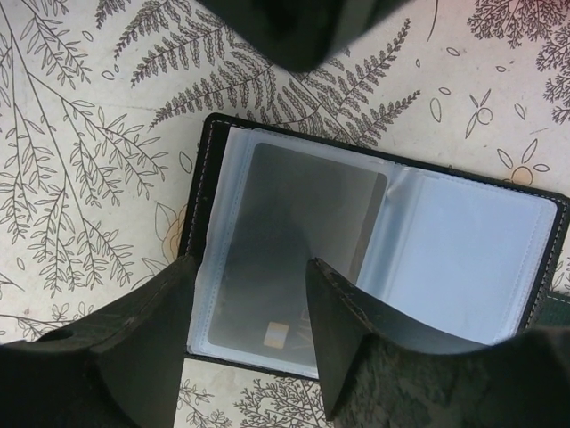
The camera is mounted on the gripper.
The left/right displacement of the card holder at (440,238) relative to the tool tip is 8.2 cm right.
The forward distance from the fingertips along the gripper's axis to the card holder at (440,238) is 1.8 cm.
